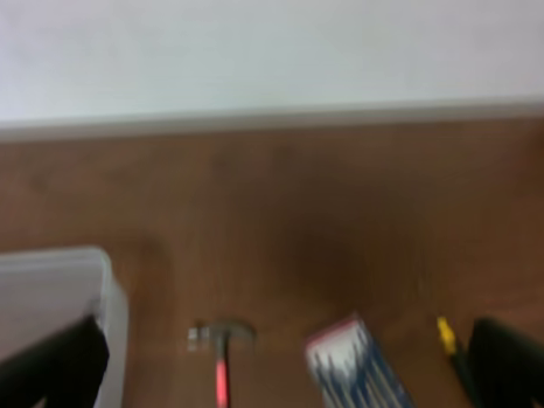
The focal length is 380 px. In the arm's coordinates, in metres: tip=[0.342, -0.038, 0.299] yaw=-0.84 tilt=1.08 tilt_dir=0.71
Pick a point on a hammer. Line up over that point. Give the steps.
Hammer: pixel (225, 329)
Spot straight below the gripper: below the picture
Error right in the picture ≈ -0.055 m
Error up in the picture ≈ 0.112 m
Picture right, in the arm's axes = (cos(yaw), sin(yaw)) = (cos(-0.84), sin(-0.84)) = (0.667, -0.745)
Picture up, in the arm's axes = (-sin(yaw), cos(yaw)) = (0.745, 0.667)
Move = error right × picture right + error up × picture up = -0.055 × (0.667, -0.745) + 0.112 × (0.745, 0.667) = (0.047, 0.116) m
Target = tip + move = (0.342, -0.038) + (0.047, 0.116) = (0.389, 0.078) m
Length of the move = √(0.047² + 0.116²) = 0.125 m
Already lined up (within 0.02 m)? 0.125 ≥ 0.02, so no
